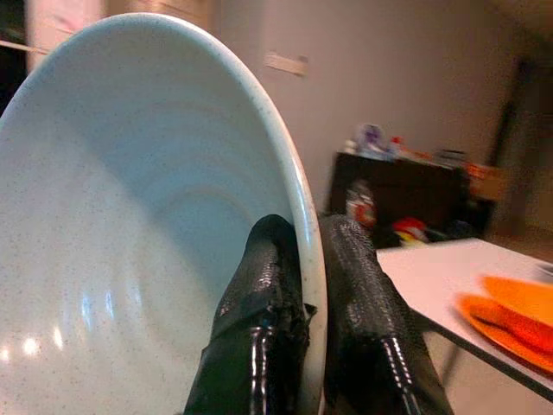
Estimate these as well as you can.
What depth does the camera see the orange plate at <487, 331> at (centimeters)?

Roughly 53.1 cm from the viewpoint.

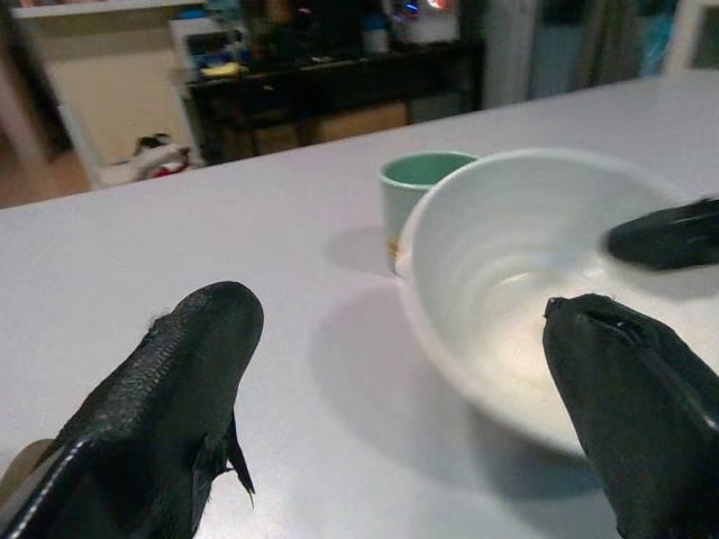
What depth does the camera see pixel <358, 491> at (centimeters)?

Roughly 20.5 cm from the viewpoint.

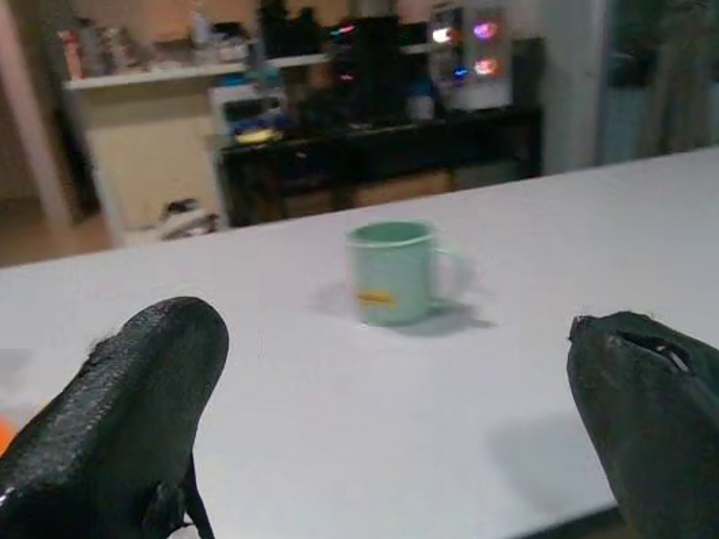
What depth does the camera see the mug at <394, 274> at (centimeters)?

Roughly 52.1 cm from the viewpoint.

